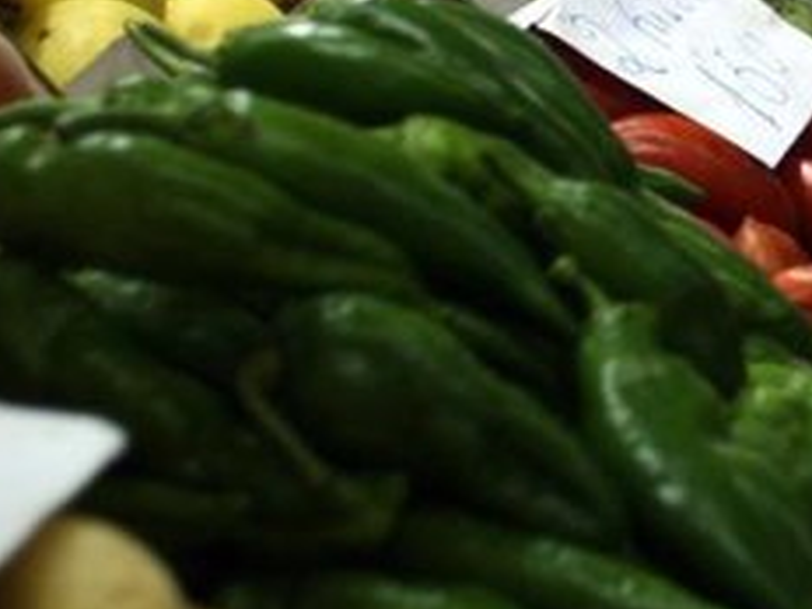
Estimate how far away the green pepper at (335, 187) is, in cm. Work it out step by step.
Edges: (104, 93), (570, 314)
True size ≈ 25.8 cm
Size in pixels = √((570 - 104)² + (314 - 93)²) = 516 px
Focal length ≈ 3440 px
Depth = focal length · true size / size in pixels = 3440 · 25.8 / 516 = 172.0 cm
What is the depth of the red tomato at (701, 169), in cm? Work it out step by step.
Edges: (621, 117), (793, 229)
True size ≈ 14.8 cm
Size in pixels = √((793 - 621)² + (229 - 117)²) = 205 px
Depth = focal length · true size / size in pixels = 3440 · 14.8 / 205 = 248.4 cm
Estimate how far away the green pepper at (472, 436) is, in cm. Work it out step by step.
Edges: (276, 348), (605, 472)
True size ≈ 16.6 cm
Size in pixels = √((605 - 276)² + (472 - 348)²) = 352 px
Depth = focal length · true size / size in pixels = 3440 · 16.6 / 352 = 162.2 cm
